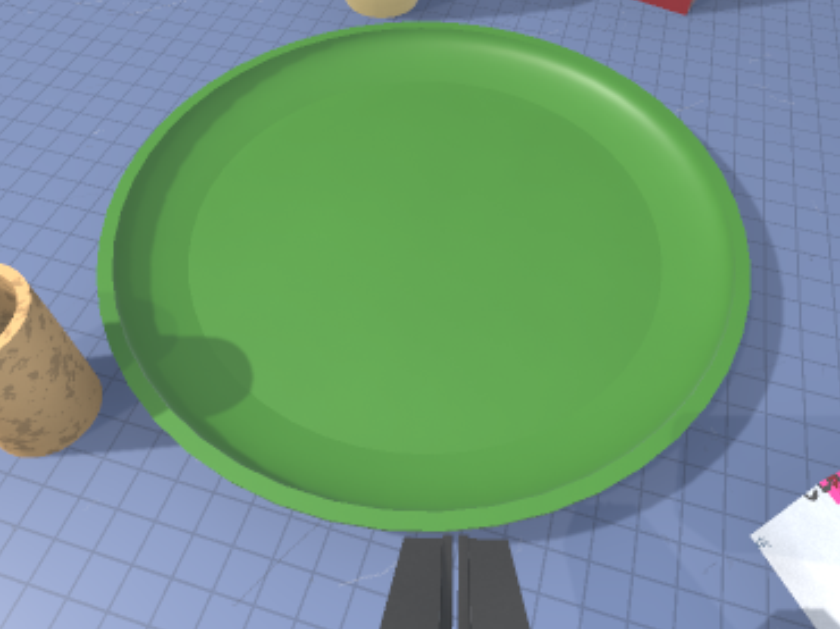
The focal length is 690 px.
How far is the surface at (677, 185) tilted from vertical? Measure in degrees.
64
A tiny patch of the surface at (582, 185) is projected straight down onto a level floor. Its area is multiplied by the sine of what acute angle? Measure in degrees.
90
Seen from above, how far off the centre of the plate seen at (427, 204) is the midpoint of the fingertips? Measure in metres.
0.13
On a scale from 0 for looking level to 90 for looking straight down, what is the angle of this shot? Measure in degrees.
57
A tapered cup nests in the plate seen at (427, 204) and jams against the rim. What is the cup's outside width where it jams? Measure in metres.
0.20
